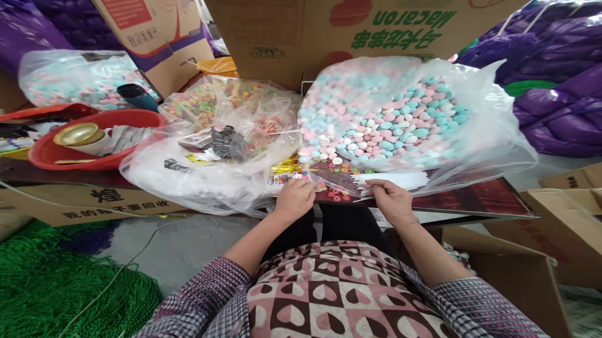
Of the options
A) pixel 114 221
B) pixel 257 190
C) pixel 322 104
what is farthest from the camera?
pixel 114 221

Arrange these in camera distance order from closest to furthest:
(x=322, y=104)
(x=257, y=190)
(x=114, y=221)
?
(x=257, y=190) → (x=322, y=104) → (x=114, y=221)

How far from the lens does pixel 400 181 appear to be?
16.49 inches

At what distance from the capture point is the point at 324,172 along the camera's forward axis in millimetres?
437

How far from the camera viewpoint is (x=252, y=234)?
0.950 ft

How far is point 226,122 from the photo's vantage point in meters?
0.498

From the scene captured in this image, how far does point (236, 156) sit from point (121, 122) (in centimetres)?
45.3

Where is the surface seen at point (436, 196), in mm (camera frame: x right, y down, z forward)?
(322, 88, 406)

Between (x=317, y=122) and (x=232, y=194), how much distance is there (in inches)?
13.14

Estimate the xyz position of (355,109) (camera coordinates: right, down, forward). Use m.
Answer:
(0.136, -0.198, 0.413)

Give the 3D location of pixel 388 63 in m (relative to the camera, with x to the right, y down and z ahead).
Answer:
(0.227, -0.365, 0.434)

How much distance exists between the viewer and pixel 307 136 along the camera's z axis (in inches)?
18.29

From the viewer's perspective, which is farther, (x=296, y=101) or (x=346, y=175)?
(x=296, y=101)

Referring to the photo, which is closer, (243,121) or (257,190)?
(257,190)

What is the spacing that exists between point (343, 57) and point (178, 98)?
0.553 m

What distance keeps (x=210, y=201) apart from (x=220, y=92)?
450 millimetres

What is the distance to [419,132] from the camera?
39.8cm

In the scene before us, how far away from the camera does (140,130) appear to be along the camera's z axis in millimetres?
453

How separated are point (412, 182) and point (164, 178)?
569 mm

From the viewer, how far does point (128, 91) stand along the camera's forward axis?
0.468 m

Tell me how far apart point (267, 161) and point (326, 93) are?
0.313 metres

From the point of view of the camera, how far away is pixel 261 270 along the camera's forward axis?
30.5 centimetres

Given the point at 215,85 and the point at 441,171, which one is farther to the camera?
the point at 215,85
